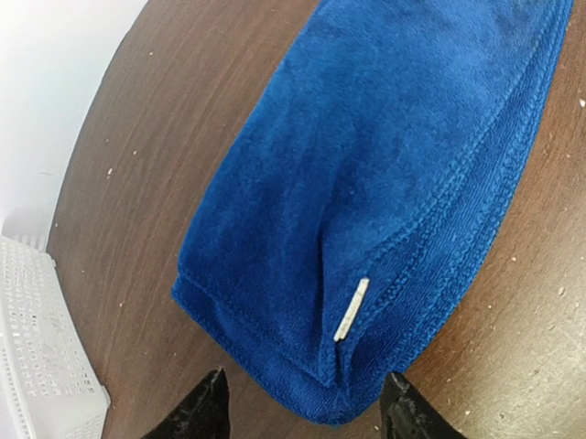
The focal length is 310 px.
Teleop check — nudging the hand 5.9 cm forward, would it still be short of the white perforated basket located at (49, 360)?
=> yes
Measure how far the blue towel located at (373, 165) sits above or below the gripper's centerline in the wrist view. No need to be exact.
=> The TCP, moving up or down in the tool frame to center on the blue towel, needs to go 6 cm up.
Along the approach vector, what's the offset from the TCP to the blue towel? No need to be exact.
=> The forward offset of the blue towel from the gripper's fingertips along the gripper's axis is 7 cm.
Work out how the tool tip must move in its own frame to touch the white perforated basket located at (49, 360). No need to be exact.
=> The TCP reaches the white perforated basket located at (49, 360) after a tool-frame translation of 27 cm left, 13 cm down and 9 cm forward.
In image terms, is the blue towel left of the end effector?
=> no
